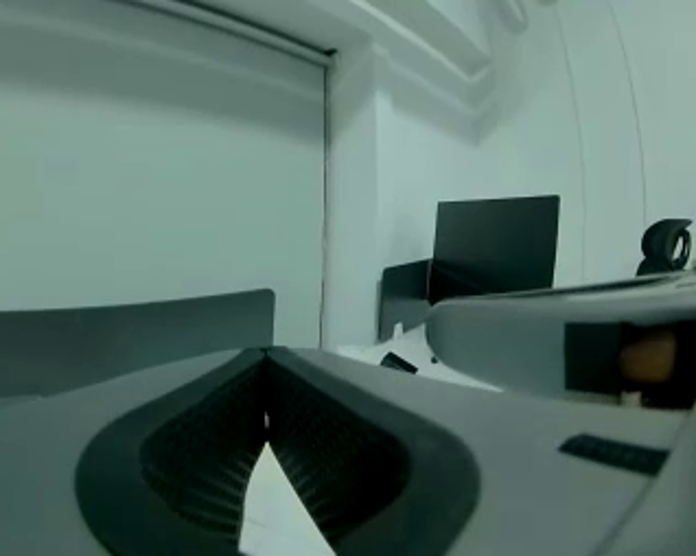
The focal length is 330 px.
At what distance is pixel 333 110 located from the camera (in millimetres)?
1094

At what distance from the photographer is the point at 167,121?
0.676 m

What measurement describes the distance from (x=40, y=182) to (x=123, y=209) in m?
0.202

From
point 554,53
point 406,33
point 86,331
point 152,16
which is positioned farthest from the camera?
point 554,53

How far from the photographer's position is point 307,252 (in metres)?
1.126

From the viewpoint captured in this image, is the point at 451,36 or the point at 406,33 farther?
the point at 451,36

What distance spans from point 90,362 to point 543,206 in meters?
0.891

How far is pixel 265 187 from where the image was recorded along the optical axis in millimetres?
950

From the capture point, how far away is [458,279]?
1.009 meters

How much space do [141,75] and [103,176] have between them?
0.279 meters

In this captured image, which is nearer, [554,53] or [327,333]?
[327,333]

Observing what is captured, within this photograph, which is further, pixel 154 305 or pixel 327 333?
pixel 327 333

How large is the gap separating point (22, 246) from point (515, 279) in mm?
1085

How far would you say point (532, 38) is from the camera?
1.442 metres

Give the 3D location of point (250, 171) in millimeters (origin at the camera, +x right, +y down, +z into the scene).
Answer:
(-278, -305, 898)

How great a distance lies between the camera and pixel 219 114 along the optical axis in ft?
2.579

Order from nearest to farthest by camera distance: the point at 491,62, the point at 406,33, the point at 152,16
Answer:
the point at 152,16, the point at 406,33, the point at 491,62

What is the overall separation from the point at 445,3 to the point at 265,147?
3.510 ft

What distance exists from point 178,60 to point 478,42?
149.0 cm

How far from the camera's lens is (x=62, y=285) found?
1.863 feet

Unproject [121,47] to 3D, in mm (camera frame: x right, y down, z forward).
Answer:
(-530, -543, 537)

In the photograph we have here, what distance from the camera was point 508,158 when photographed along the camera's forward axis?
1.654 meters

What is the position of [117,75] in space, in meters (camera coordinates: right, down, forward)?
(-0.534, -0.464, 0.551)
